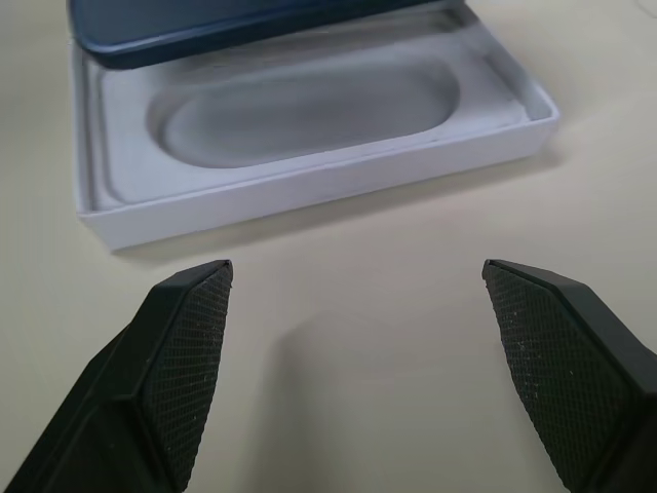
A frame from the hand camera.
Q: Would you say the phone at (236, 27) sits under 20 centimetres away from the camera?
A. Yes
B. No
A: A.
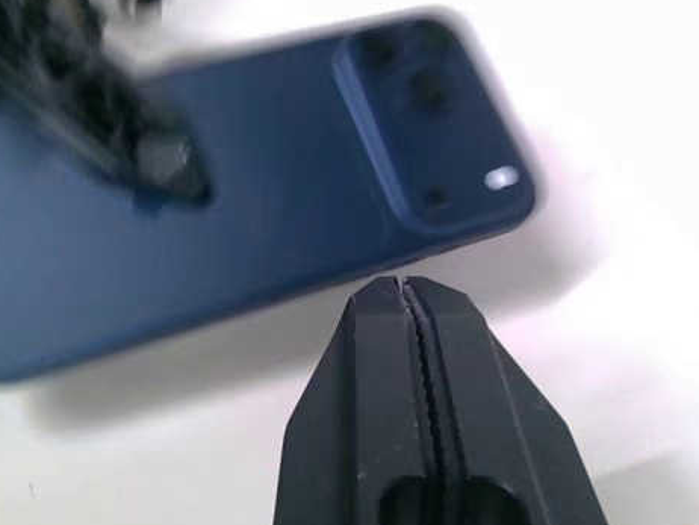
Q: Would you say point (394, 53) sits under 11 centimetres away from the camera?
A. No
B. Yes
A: A.
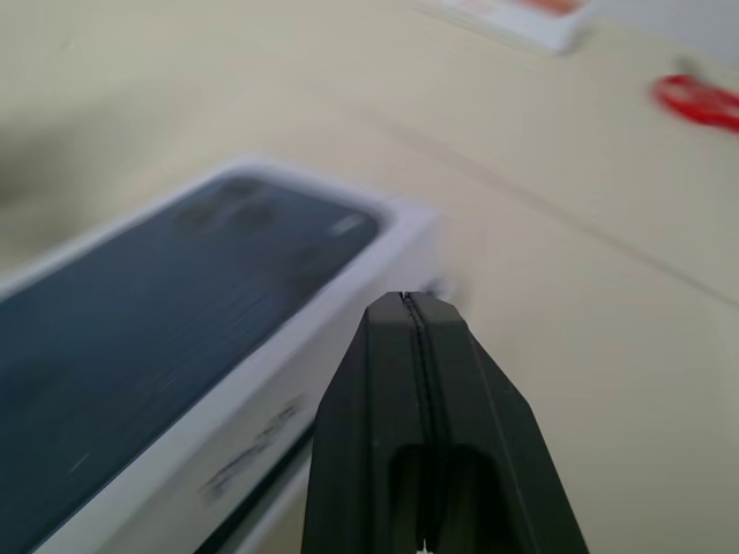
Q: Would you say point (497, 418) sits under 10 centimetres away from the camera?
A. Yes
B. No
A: A.
